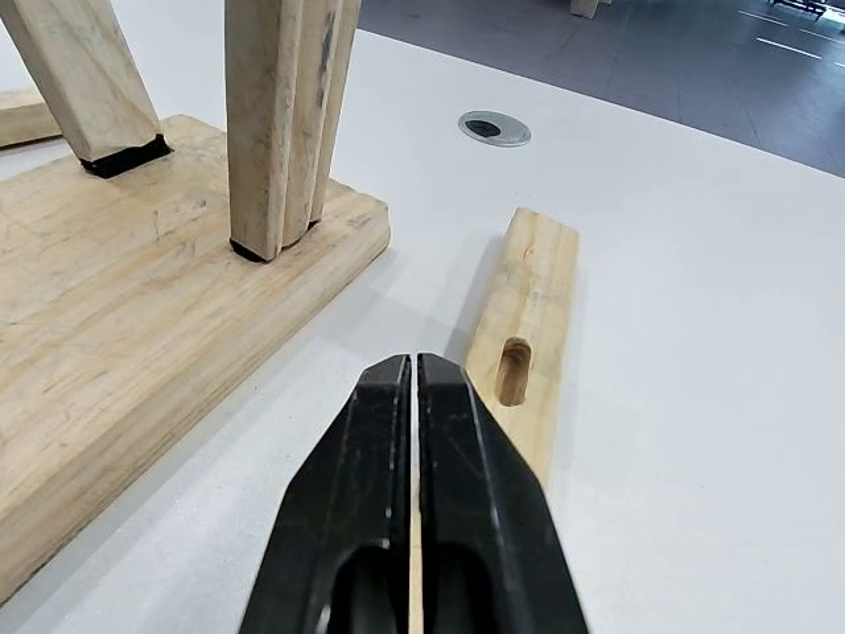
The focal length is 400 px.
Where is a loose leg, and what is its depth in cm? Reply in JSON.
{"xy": [534, 285], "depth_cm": 17.6}
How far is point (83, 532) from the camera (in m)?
0.119
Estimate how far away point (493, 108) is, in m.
0.340
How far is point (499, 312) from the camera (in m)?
0.164
